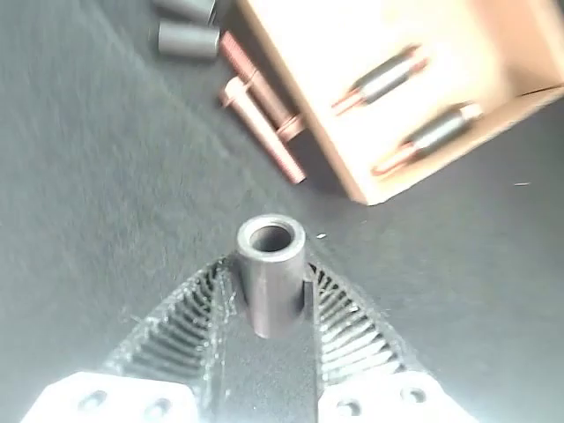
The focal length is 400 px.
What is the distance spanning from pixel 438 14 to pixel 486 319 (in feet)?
0.726

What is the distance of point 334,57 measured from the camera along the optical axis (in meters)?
0.272

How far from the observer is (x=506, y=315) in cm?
30.1

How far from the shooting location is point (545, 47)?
251mm

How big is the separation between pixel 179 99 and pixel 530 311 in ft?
0.982

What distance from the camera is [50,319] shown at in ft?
0.862

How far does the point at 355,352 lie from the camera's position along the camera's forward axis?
3.54 inches

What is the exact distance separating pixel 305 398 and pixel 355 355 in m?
0.220

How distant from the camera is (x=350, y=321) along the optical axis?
0.099m

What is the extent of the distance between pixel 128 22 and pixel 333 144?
157mm

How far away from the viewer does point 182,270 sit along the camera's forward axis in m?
0.272

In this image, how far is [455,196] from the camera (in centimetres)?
29.3

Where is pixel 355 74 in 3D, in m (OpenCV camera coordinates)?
(0.053, -0.090, 0.276)

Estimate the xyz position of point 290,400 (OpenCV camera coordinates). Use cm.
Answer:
(0.8, 13.7, 28.3)

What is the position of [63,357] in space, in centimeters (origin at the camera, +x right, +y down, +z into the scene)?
(-14.2, 10.0, 26.4)

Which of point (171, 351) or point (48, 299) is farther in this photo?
point (48, 299)

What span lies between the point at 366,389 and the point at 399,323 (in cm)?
22.9

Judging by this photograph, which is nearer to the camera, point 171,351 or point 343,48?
point 171,351

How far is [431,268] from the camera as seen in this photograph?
0.958ft

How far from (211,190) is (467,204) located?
185mm
